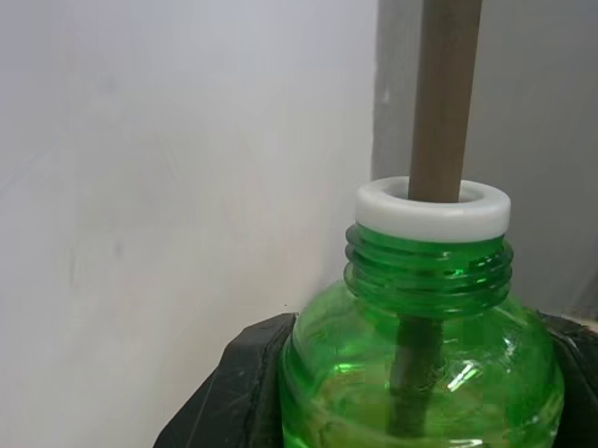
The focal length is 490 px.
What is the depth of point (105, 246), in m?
0.205
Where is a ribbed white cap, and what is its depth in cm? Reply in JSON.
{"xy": [385, 209], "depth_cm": 6.4}
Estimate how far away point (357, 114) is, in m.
0.513
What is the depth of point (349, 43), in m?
0.446
